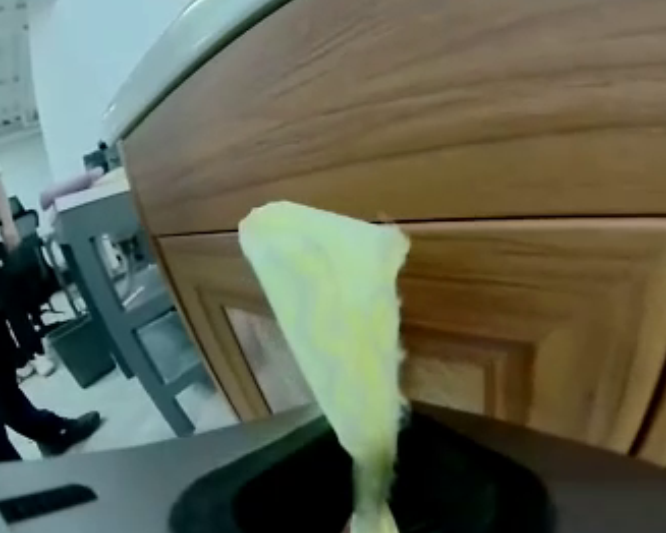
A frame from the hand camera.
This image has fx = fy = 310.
The depth of the grey table near (123, 283) is 1.041 metres.
Seen from the camera, pixel (149, 121) lies further off than pixel (151, 57) by about 0.028 metres.
Pixel (180, 137) sits 0.135 metres from the camera.
In camera coordinates, pixel (524, 306) has a depth of 0.069 metres.
Of pixel (638, 393) and pixel (145, 198), the lower depth value goes to pixel (638, 393).
In camera coordinates, pixel (426, 310) has a depth of 0.090 metres.
